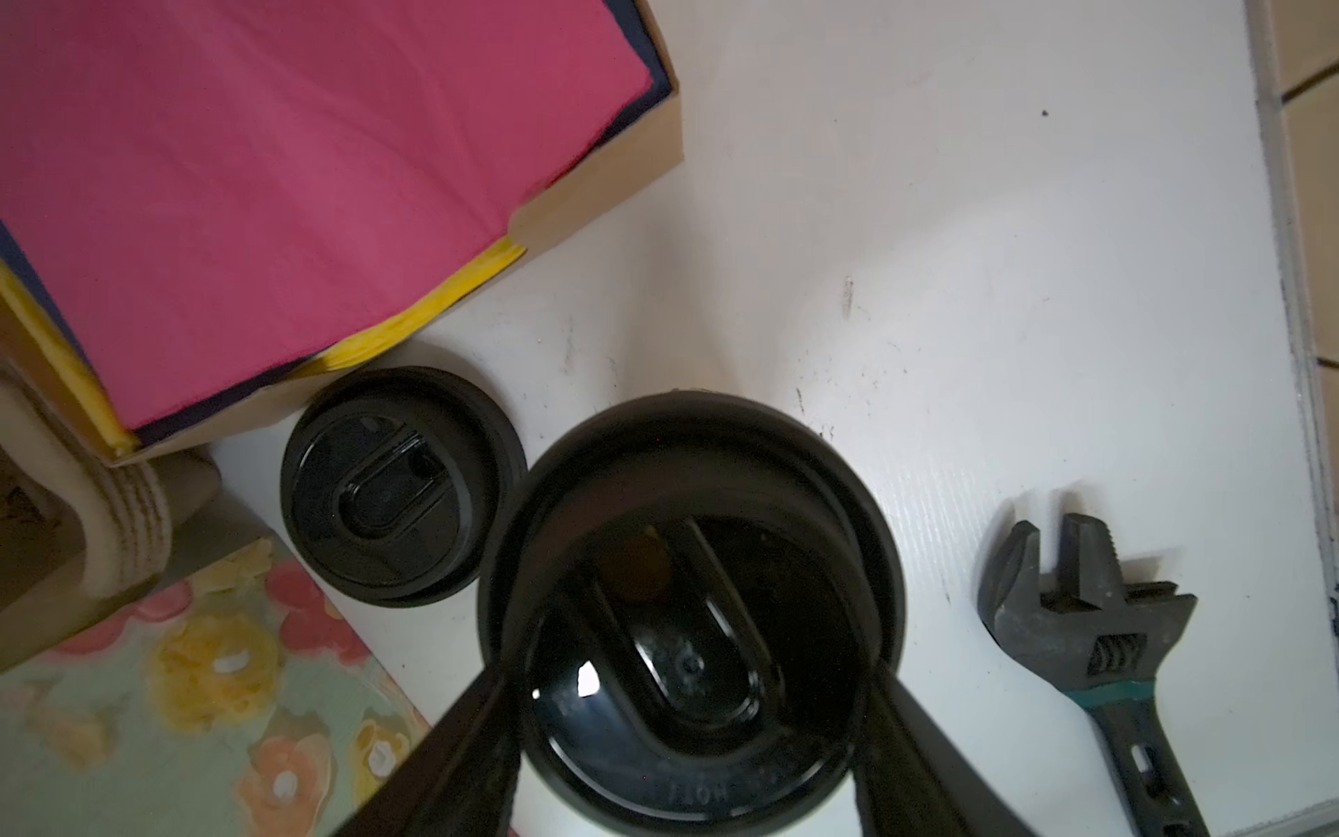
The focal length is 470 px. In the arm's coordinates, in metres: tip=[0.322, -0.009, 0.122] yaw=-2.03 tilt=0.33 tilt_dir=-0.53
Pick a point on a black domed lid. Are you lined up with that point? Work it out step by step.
Black domed lid: at (402, 457)
Spot straight below the gripper: (682, 678)
Offset right in the image ~ -0.105 m
Offset up in the image ~ 0.022 m
Image right, in the arm's axes = (cos(yaw), sin(yaw)) = (cos(-2.03), sin(-2.03)) = (-0.443, -0.896)
Image up, in the arm's axes = (-sin(yaw), cos(yaw)) = (0.896, -0.443)
Move = offset right * image right + offset up * image up = -0.105 * (-0.443, -0.896) + 0.022 * (0.896, -0.443) = (0.066, 0.084) m
New position = tip + move = (0.322, -0.009) + (0.066, 0.084) = (0.388, 0.075) m
Length of the move = sqrt(0.066**2 + 0.084**2) = 0.107 m
Lined up (within 0.02 m)? 0.107 >= 0.02, so no
